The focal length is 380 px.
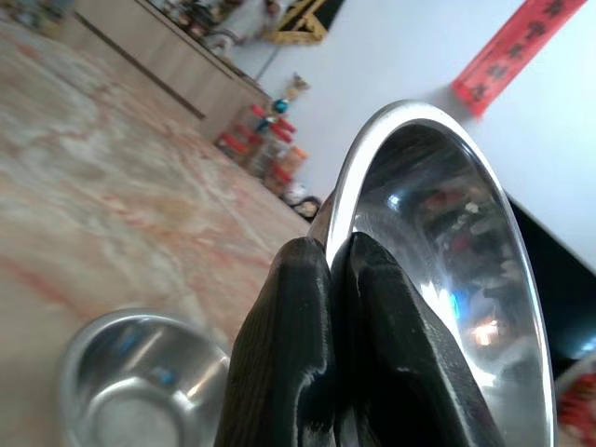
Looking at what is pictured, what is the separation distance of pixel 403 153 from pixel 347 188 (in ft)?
0.230

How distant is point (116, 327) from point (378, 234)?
15.4 centimetres

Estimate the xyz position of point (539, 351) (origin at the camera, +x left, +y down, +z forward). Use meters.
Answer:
(-0.120, 0.064, 0.190)

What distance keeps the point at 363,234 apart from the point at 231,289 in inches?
14.21

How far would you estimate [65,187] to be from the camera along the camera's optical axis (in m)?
0.376

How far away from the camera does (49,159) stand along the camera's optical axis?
15.62 inches

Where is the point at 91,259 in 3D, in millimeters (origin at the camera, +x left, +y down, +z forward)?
(176, 30, 319)

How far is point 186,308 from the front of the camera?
0.348 meters

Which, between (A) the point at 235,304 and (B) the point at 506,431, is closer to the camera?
(B) the point at 506,431

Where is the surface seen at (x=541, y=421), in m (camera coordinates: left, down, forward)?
(-0.112, 0.091, 0.176)

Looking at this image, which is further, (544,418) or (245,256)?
(245,256)

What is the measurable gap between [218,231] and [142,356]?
0.316m

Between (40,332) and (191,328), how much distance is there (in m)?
0.089

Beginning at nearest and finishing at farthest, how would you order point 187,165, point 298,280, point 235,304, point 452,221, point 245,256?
point 298,280 → point 452,221 → point 235,304 → point 245,256 → point 187,165

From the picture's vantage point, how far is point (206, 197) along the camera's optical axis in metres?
0.611

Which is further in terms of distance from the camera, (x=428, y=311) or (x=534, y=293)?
(x=534, y=293)

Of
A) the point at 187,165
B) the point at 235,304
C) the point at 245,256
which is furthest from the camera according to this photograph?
the point at 187,165

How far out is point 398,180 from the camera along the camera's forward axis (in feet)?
0.553

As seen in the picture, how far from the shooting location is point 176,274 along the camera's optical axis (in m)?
0.382

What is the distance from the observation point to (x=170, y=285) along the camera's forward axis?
0.362 metres

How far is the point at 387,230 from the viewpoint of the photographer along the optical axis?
177 mm

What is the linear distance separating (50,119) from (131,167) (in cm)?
10.6

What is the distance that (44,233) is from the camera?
305mm
